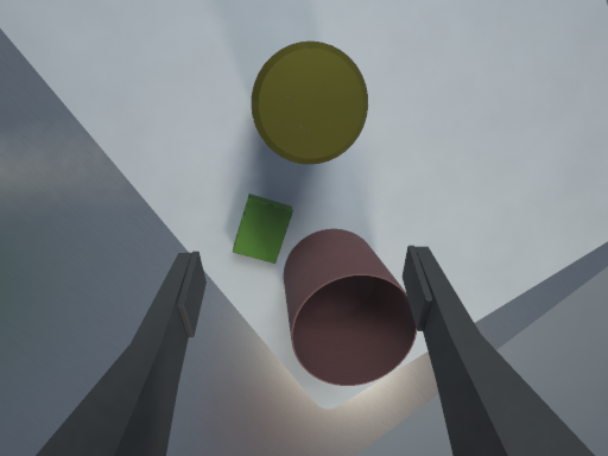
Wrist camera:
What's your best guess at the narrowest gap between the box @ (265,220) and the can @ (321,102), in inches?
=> 2.1 inches
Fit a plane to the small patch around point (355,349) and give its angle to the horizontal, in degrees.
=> 89°
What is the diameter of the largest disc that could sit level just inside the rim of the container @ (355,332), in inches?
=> 3.6 inches
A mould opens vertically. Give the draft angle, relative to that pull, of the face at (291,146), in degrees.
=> 89°
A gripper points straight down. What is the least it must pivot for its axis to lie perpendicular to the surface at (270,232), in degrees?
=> 0°
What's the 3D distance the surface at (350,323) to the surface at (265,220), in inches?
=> 5.1 inches
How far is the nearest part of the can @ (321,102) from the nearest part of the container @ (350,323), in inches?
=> 3.3 inches
